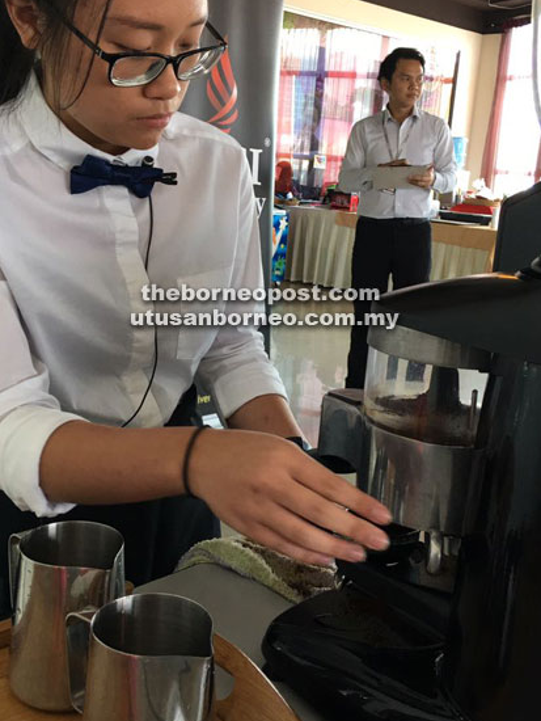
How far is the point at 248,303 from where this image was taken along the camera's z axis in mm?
1178

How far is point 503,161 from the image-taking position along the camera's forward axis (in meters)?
8.86

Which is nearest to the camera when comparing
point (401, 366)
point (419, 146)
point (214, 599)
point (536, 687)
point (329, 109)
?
point (536, 687)

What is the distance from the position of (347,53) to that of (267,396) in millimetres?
7631

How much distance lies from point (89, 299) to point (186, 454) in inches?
16.5

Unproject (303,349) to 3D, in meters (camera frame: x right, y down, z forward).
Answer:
(0.20, -0.07, 4.94)

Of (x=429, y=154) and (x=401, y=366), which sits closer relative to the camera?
(x=401, y=366)

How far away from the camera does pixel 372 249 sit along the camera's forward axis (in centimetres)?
431

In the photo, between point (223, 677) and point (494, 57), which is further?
point (494, 57)

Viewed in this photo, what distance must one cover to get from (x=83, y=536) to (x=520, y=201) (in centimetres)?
57

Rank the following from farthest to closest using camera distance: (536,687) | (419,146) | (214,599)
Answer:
(419,146)
(214,599)
(536,687)

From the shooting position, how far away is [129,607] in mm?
567

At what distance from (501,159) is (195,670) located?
9.09m

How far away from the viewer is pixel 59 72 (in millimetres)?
896

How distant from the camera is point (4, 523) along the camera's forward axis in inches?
41.7

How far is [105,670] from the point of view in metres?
0.49

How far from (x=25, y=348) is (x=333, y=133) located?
310 inches

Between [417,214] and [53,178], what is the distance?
138 inches

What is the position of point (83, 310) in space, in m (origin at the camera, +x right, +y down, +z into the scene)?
(-0.23, -0.06, 1.02)

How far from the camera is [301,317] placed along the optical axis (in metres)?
5.93

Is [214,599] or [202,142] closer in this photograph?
[214,599]

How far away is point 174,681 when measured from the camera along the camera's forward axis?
484 millimetres

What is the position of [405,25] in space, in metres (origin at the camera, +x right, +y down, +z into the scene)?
(1.28, -3.17, 7.59)
